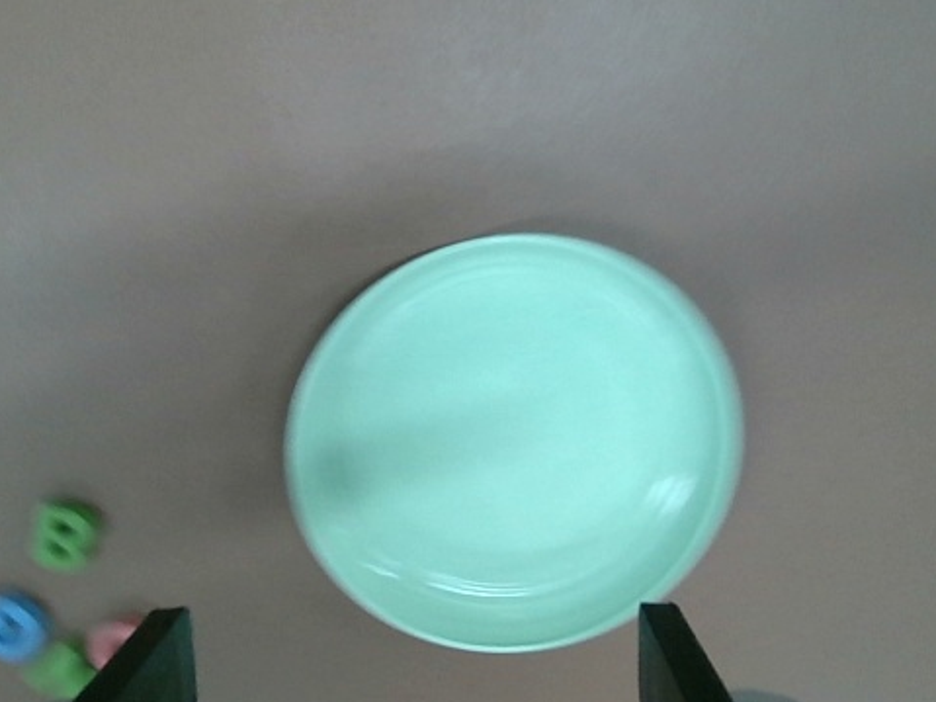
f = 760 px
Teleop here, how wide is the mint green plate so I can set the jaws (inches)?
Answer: To fit around the mint green plate, the fingers should spread 7.9 in.
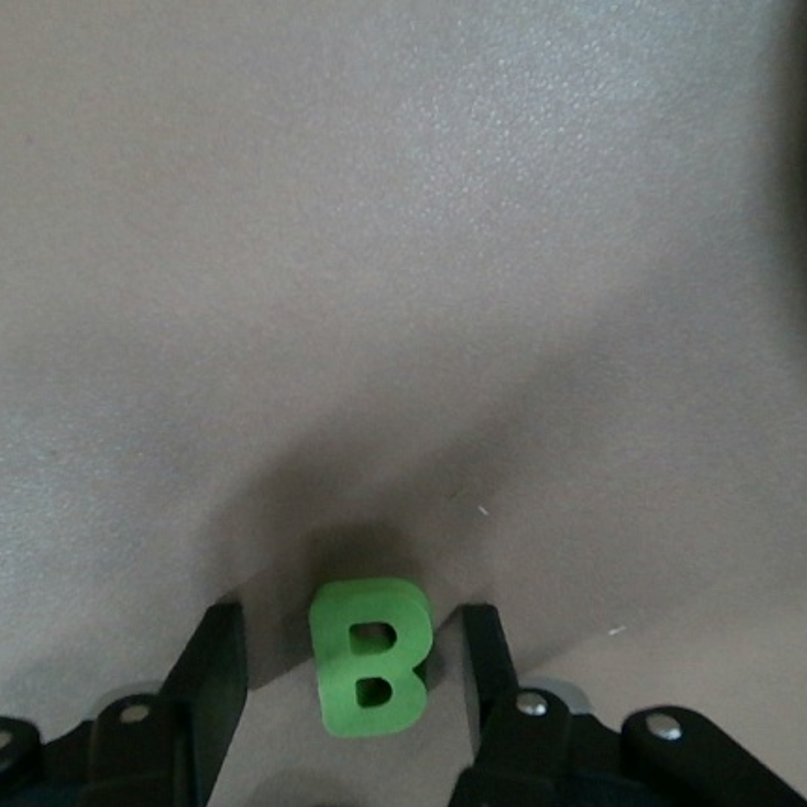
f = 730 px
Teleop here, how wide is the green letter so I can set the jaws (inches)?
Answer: To fit around the green letter, the fingers should spread 0.9 in.
